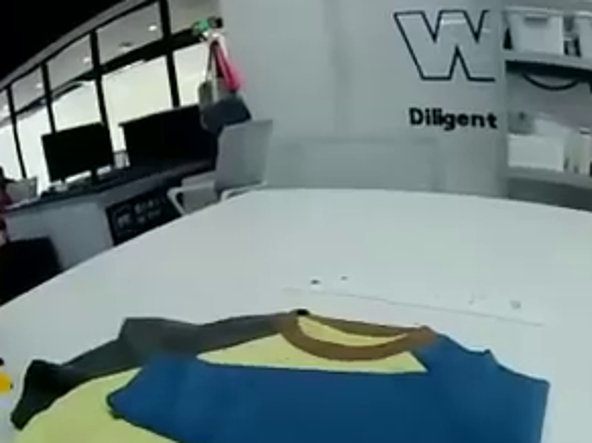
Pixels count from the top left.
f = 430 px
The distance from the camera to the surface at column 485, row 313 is 39.1 cm.
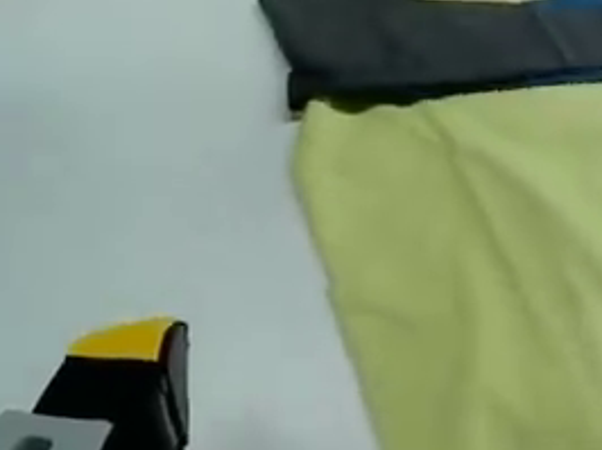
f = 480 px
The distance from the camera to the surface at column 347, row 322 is 18.0 cm.
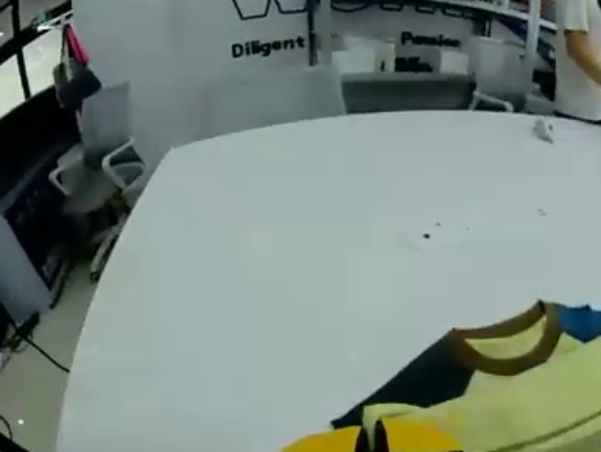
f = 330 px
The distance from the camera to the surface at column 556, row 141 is 71.8 cm.
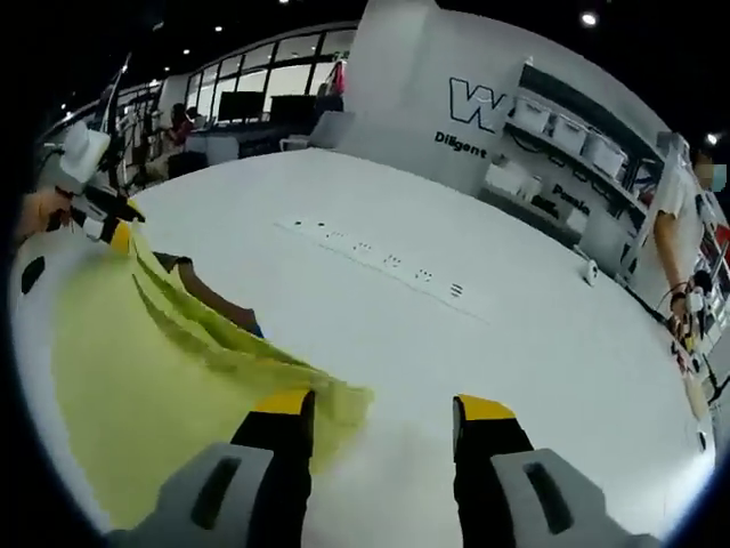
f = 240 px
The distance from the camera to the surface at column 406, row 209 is 45.8 cm.
